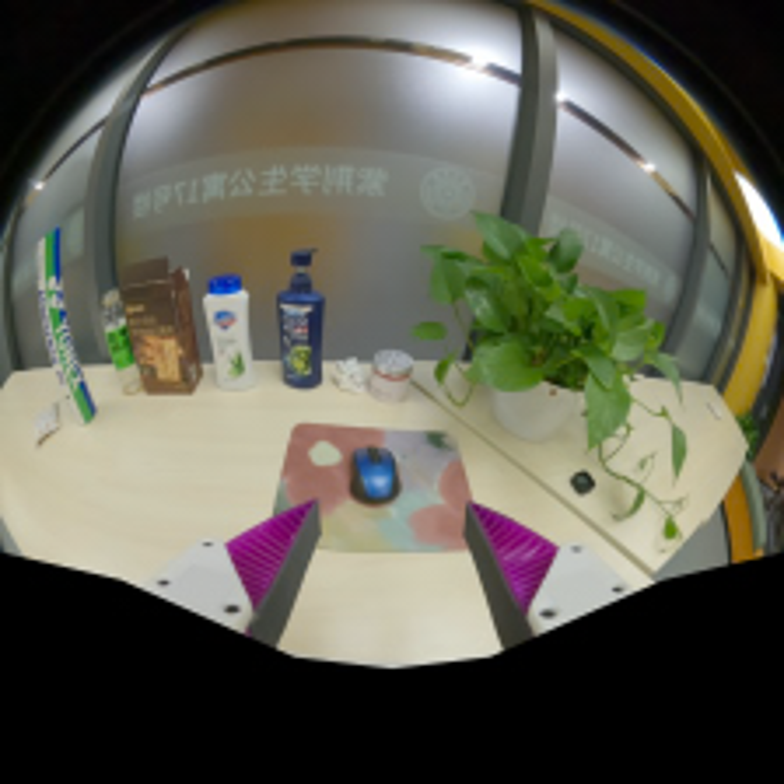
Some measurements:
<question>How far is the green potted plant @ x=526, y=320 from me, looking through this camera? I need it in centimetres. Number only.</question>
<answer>41.6</answer>
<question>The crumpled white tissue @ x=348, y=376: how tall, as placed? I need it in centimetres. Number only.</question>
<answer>3.6</answer>
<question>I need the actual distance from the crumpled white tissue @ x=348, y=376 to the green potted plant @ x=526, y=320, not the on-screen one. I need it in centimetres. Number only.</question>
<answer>31.5</answer>
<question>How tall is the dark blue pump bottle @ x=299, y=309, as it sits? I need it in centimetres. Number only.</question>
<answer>22.6</answer>
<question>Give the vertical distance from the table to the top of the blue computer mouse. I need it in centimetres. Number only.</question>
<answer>4.0</answer>
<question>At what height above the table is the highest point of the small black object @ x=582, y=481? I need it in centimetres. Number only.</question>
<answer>1.9</answer>
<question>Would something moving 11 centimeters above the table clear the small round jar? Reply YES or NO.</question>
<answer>YES</answer>
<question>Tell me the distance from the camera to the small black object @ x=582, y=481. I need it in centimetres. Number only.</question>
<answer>41.0</answer>
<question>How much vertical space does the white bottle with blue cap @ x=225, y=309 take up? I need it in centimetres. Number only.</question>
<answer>19.6</answer>
